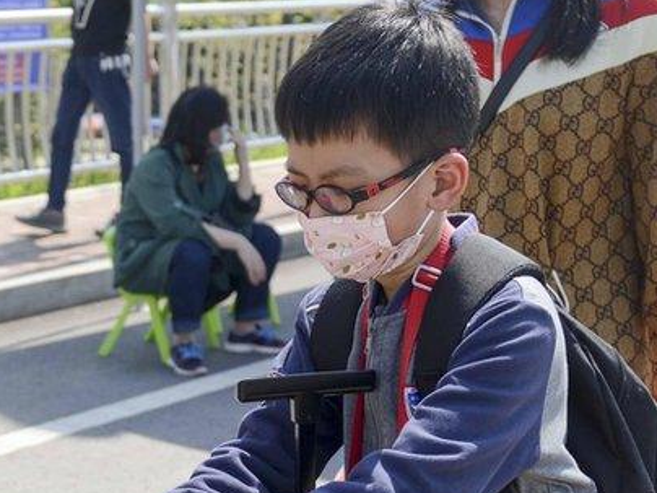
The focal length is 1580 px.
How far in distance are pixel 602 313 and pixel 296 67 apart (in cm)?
107

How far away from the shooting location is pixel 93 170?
11.2 meters

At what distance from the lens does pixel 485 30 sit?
9.02ft

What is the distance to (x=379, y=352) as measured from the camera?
1.85 metres

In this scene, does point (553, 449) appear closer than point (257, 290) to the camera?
Yes

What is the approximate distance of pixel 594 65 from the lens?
2.64 metres

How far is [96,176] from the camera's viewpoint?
1243 cm

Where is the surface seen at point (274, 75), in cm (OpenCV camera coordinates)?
(-42, -132, 1214)

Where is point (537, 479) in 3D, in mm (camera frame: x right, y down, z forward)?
(237, 263, 1788)

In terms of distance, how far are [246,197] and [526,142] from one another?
185 inches

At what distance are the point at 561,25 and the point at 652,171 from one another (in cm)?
29

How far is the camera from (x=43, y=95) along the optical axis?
10973 millimetres

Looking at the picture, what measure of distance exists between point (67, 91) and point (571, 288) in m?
7.60

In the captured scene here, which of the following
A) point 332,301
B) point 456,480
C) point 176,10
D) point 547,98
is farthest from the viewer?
point 176,10

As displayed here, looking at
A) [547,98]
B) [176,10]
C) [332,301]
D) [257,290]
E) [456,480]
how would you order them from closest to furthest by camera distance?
[456,480]
[332,301]
[547,98]
[257,290]
[176,10]

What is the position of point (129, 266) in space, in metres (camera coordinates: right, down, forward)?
(-0.88, 0.09, 6.94)

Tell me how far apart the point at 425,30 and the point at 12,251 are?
7512 millimetres

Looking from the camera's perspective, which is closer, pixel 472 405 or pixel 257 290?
pixel 472 405

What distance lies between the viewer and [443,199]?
1.85 metres

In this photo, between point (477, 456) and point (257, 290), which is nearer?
point (477, 456)

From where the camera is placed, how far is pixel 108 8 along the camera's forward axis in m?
9.71

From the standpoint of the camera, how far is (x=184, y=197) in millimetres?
7075

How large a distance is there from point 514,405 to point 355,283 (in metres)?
0.34
